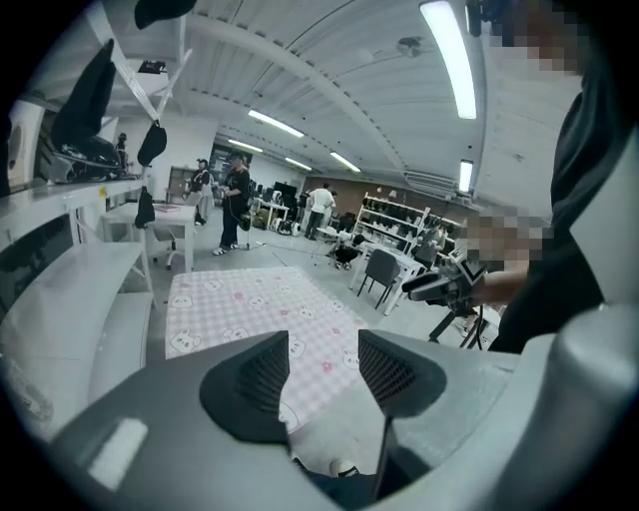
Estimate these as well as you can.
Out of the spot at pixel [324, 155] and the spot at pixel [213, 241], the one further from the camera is the spot at pixel [324, 155].
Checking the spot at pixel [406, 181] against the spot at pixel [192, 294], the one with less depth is the spot at pixel [192, 294].
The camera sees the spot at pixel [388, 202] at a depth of 3.92 m.
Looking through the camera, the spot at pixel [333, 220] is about 4.46 m away.
